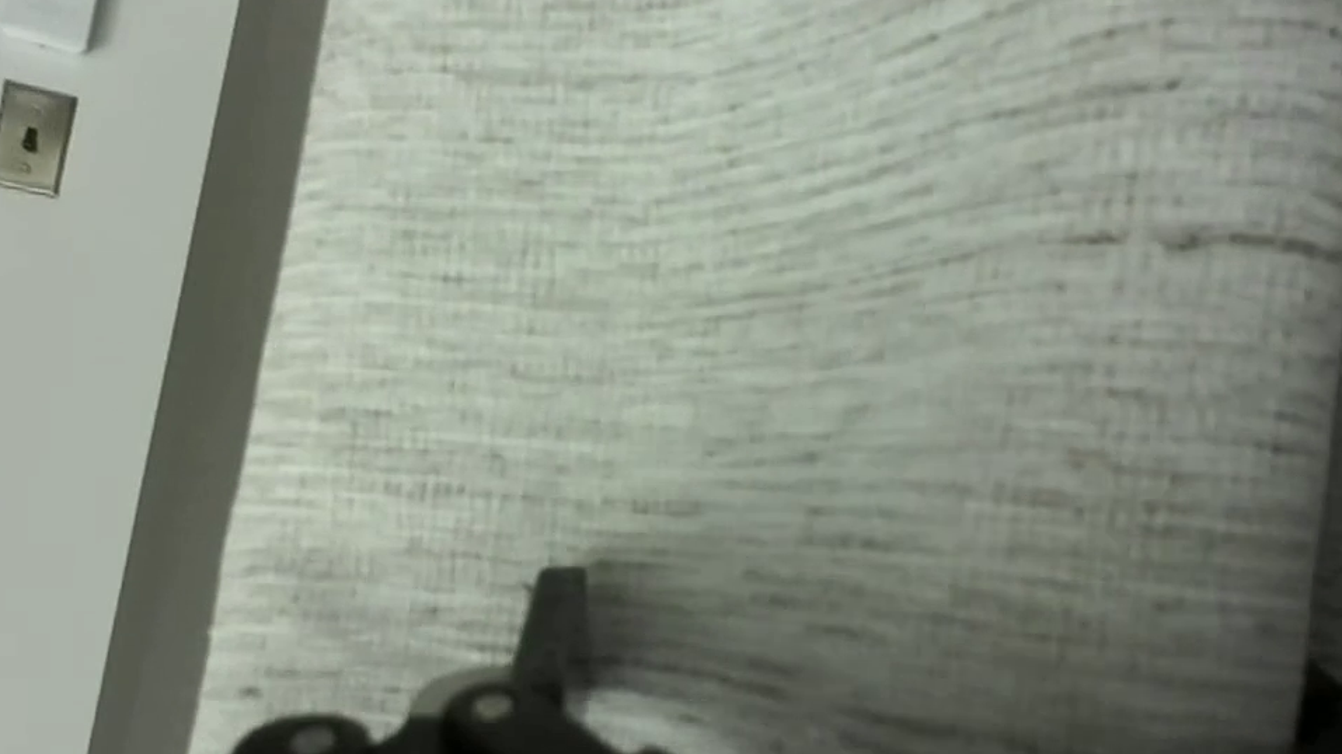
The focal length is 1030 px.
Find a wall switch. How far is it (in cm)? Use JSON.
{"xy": [35, 112], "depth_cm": 111.3}
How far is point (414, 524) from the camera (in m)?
0.164
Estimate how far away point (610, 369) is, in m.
0.165
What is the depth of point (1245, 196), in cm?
11.6
